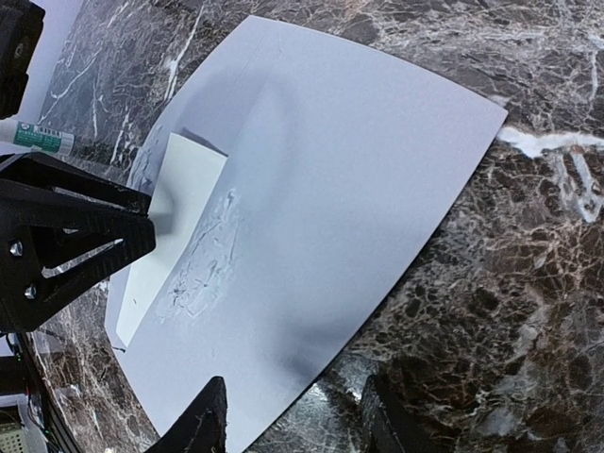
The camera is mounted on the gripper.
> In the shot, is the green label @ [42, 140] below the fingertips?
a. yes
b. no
b
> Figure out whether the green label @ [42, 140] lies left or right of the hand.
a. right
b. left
b
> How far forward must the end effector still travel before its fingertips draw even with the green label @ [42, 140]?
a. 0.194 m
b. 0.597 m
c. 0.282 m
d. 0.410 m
a
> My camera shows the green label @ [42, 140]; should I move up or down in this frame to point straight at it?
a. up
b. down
a
